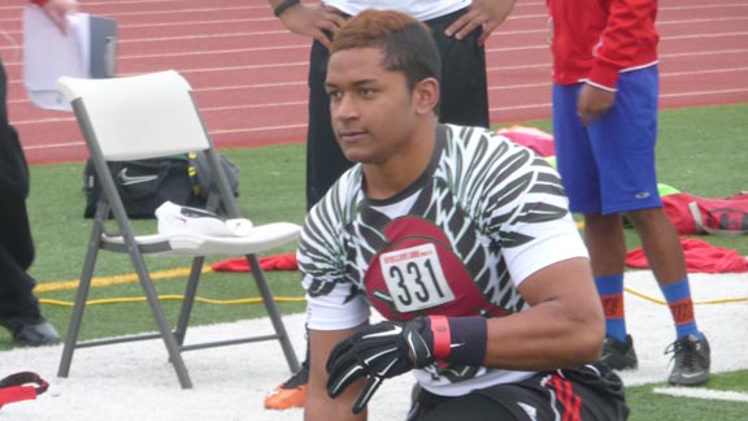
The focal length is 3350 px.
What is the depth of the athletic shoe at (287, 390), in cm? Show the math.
Opposite edges: (264, 407), (308, 367)
Actual span across the line of sight ≈ 19.7 cm
Span in pixels = √((308 − 264)² + (407 − 367)²) = 59 px
Distance from the camera = focal length × actual span ÷ span in pixels = 3350 × 19.7 ÷ 59 = 1118.6 cm
